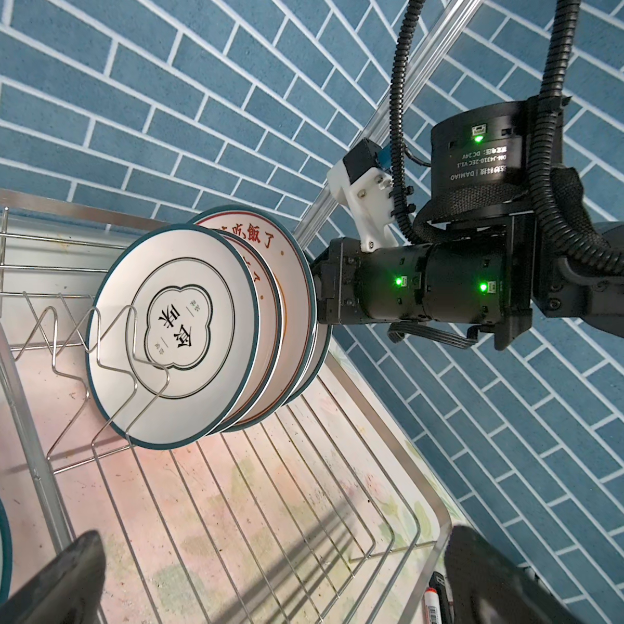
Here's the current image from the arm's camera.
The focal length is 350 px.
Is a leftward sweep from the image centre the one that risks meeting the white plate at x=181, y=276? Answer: yes
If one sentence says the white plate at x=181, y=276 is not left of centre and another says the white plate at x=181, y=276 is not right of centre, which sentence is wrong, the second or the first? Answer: the first
